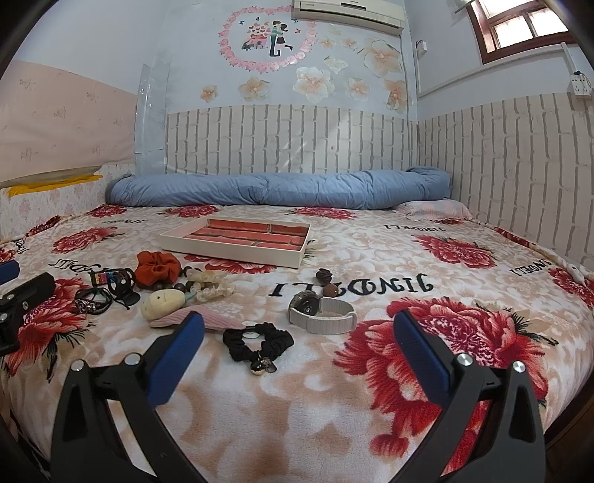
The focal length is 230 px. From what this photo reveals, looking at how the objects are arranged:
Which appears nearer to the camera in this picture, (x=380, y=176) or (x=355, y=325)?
(x=355, y=325)

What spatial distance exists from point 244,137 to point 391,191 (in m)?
1.00

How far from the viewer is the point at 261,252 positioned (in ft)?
1.43

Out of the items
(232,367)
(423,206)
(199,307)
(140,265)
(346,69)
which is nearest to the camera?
(232,367)

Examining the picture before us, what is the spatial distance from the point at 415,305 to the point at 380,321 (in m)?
0.08

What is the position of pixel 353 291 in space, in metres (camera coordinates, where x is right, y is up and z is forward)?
(0.087, -0.075, 0.350)

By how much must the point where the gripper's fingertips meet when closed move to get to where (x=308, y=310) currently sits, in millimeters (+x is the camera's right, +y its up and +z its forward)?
(12, -46, 147)

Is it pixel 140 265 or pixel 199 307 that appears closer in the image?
pixel 199 307

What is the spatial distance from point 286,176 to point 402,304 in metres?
1.02

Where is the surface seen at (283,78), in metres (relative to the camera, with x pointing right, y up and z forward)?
(-0.102, 1.134, 1.269)

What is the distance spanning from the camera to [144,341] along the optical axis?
191 mm

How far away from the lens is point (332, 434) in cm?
12.1

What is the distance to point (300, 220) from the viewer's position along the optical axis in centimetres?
81.4

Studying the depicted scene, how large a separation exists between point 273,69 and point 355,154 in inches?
33.04

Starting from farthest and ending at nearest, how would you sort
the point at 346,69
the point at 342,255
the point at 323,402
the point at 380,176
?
the point at 346,69, the point at 380,176, the point at 342,255, the point at 323,402

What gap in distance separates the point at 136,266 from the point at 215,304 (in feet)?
0.80

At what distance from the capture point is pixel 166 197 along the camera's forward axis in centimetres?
104.0

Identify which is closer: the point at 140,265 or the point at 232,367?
the point at 232,367

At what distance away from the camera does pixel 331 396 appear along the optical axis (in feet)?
0.51

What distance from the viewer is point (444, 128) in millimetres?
1089

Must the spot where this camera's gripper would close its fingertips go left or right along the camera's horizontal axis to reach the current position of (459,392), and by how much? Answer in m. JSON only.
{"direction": "right", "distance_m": 0.049}

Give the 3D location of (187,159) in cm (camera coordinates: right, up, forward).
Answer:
(-77.9, 59.5, 140.6)

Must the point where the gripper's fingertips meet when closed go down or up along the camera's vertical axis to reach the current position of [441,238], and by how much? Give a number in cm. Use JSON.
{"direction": "up", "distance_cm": 5.6}

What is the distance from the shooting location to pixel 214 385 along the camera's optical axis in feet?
0.51

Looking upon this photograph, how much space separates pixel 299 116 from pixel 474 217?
4.047 ft

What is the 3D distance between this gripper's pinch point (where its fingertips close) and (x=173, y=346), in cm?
7.4

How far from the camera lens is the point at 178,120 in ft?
4.29
